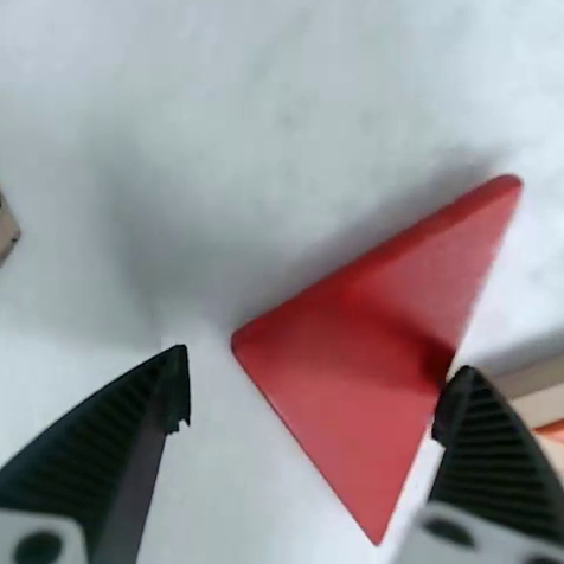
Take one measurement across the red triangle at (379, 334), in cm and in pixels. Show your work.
Physical size ≈ 4.1 cm
Opposite edges: (291, 299), (450, 363)
Apparent size = √((450 − 291)² + (363 − 299)²) = 171 px
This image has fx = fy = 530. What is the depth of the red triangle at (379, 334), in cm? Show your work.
Distance = focal length × physical size / apparent size = 530 × 4.1 / 171 = 12.7 cm
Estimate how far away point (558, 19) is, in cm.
9.7
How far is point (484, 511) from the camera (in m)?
0.081
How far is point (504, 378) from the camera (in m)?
0.128
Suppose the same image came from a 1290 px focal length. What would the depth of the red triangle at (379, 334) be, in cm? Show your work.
Distance = focal length × physical size / apparent size = 1290 × 4.1 / 171 = 30.9 cm
